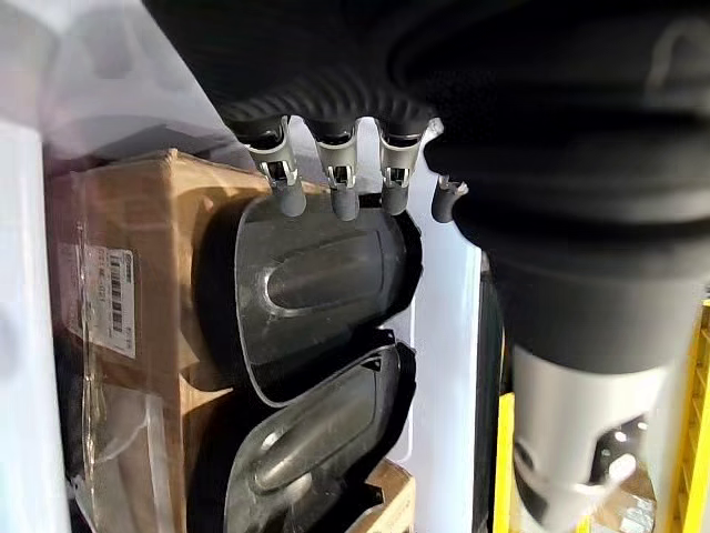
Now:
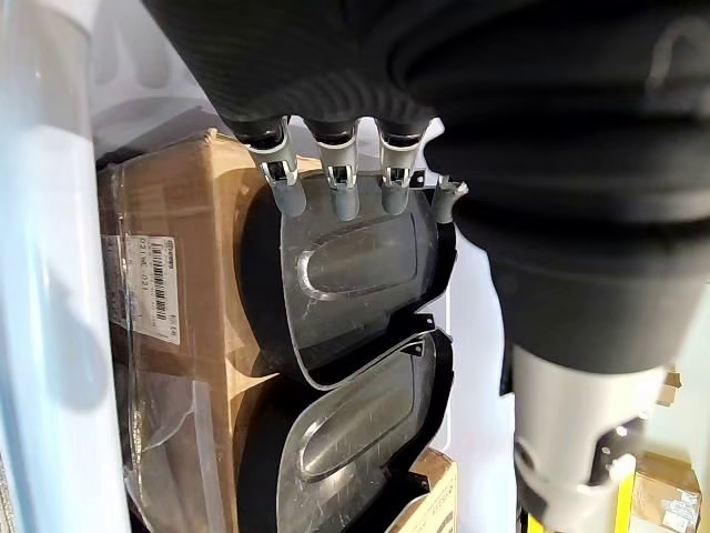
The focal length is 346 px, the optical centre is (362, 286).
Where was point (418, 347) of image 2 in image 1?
[377, 361]
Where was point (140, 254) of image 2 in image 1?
[98, 265]
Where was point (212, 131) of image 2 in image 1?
[173, 151]
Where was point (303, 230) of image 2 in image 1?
[264, 248]
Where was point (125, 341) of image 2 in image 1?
[81, 351]
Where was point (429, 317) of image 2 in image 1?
[390, 332]
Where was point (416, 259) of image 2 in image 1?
[382, 274]
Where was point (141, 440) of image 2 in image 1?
[94, 451]
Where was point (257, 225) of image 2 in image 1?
[215, 245]
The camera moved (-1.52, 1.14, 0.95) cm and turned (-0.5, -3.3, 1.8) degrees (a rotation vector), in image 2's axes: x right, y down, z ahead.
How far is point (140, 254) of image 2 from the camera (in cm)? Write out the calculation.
Same point in image 1: (98, 265)
Lens distortion: small
Without the rotation = (98, 265) rotated by (0.5, 3.3, -1.8) degrees = (128, 271)
Parallax in y = 271 - 254 = 17 px
Pixels from centre = 271 - 286 = -15 px
Depth = (focal length * move down - pixels from centre * move ahead) / parallax = (346 * 1.14 - (-15) * 0.95) / 17 = (394.44 - (-14.25)) / 17 = 408.69 / 17 = 24.0 cm
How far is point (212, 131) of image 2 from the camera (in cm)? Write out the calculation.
Same point in image 1: (173, 151)
Lens distortion: small
Without the rotation = (173, 151) rotated by (0.5, 3.3, -1.8) degrees = (194, 157)
Parallax in y = 157 - 131 = 26 px
Pixels from centre = 157 - 286 = -129 px
Depth = (focal length * move down - pixels from centre * move ahead) / parallax = (346 * 1.14 - (-129) * 0.95) / 26 = (394.44 - (-122.55)) / 26 = 516.99 / 26 = 19.9 cm
